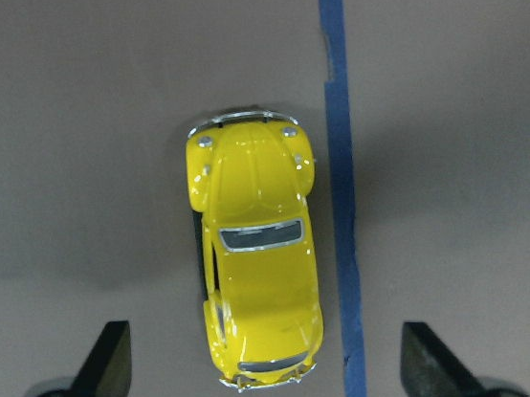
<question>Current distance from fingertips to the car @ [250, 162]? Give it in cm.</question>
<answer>It's 6.2 cm.</answer>
